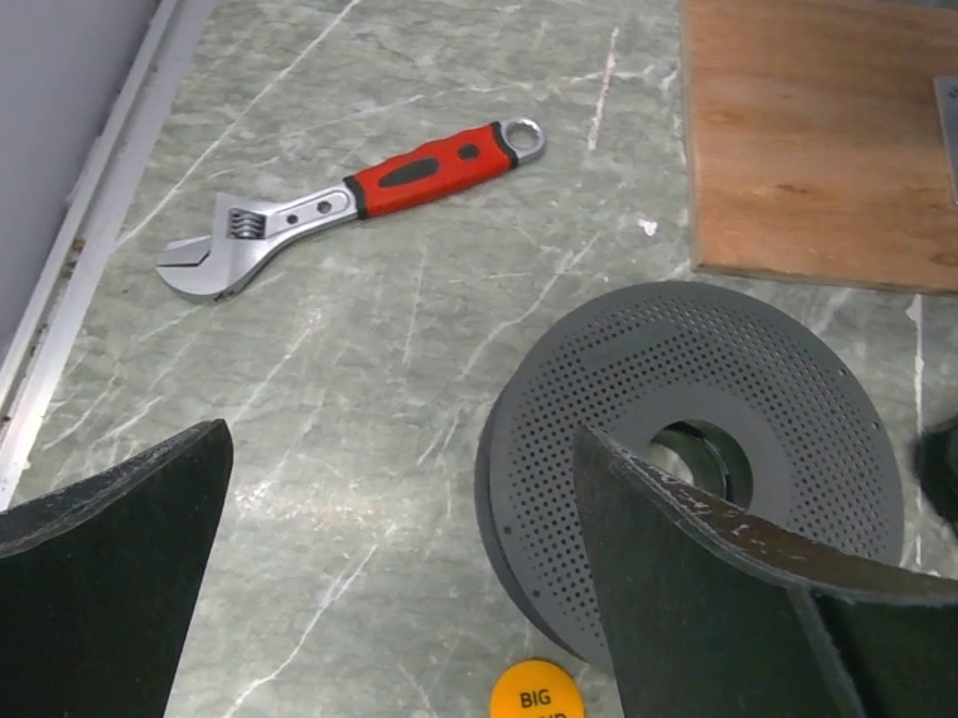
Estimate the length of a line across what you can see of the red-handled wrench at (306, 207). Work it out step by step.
Real size: about 23.2 cm
Endpoints: (159, 273), (499, 121)
Size in the image = sqrt((499 - 159)^2 + (273 - 121)^2) = 372 px
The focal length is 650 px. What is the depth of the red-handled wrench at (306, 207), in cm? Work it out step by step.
Depth = focal length * real size / size in the image = 650 * 23.2 / 372 = 40.5 cm
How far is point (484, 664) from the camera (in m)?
0.338
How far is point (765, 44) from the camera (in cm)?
44.7
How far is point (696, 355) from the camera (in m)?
0.321
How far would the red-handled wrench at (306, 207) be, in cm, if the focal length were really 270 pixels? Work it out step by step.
Depth = focal length * real size / size in the image = 270 * 23.2 / 372 = 16.8 cm
